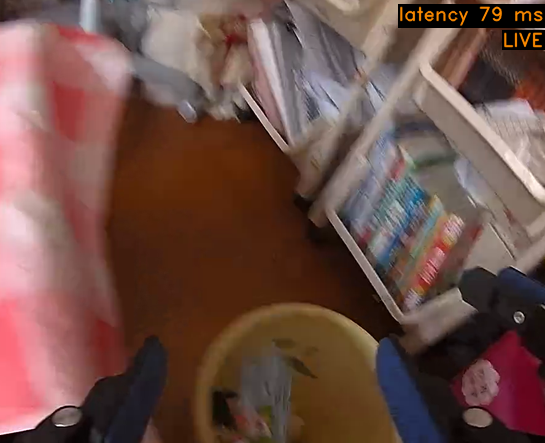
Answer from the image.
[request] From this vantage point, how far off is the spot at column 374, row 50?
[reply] approximately 54.3 cm
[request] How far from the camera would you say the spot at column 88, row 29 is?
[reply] approximately 68.3 cm
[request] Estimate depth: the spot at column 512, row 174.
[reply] approximately 36.9 cm
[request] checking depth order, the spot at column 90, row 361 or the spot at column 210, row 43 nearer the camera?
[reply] the spot at column 90, row 361
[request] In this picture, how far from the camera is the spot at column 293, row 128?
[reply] approximately 73.7 cm
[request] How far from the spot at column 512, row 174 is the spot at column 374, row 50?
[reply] approximately 29.9 cm
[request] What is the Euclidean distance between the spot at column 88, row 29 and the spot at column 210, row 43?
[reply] approximately 28.0 cm
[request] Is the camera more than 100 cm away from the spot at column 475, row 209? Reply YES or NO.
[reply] NO
